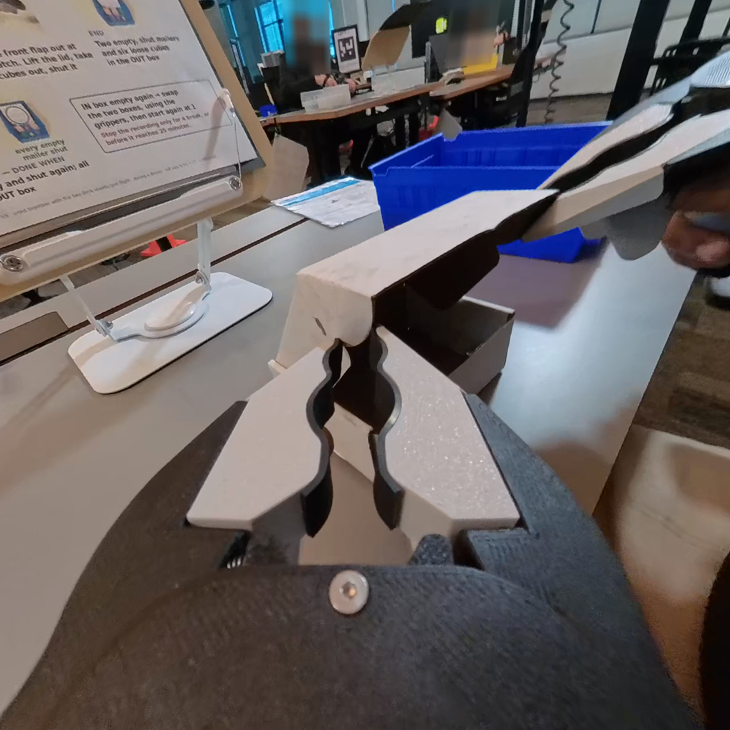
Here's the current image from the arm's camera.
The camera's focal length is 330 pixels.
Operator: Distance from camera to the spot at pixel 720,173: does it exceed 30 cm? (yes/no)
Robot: No
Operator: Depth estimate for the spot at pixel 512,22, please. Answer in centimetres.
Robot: 443.8 cm
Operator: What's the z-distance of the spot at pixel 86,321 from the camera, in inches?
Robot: 18.2 in
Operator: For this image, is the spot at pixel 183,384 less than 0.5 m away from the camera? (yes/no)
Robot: Yes
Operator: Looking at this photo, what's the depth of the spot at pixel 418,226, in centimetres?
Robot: 17.9 cm
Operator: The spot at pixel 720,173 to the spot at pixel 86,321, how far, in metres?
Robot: 0.651 m
